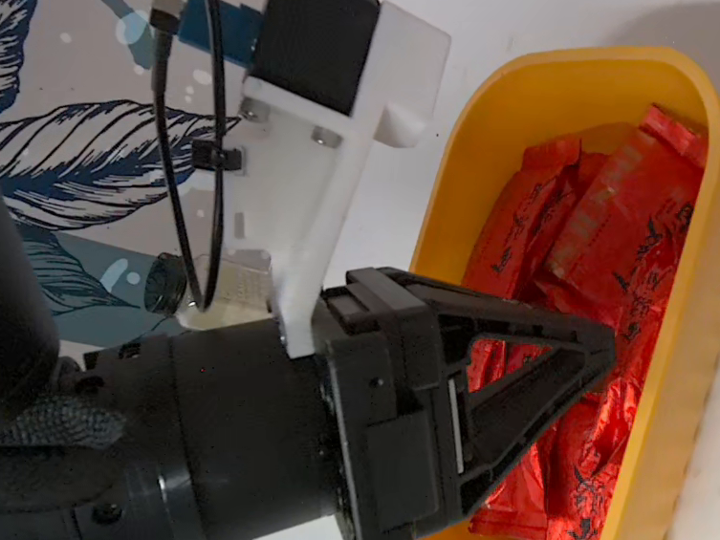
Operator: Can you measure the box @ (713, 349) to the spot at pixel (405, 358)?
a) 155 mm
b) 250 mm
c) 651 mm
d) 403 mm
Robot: a) 155 mm
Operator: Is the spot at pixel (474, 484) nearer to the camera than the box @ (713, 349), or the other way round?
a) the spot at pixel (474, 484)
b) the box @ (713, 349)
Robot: a) the spot at pixel (474, 484)
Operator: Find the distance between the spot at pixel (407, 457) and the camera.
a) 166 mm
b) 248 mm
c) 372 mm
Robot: a) 166 mm
